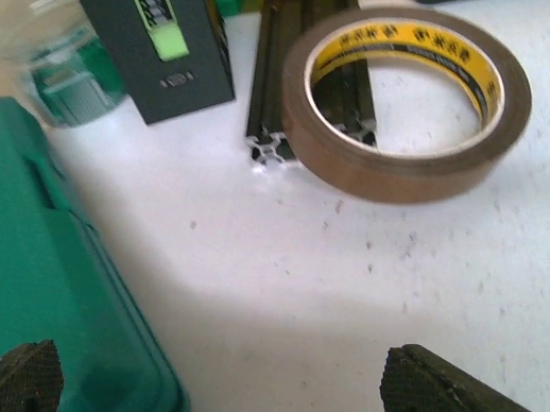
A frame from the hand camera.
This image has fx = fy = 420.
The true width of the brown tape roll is 0.095 meters.
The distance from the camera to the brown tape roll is 0.184 meters.
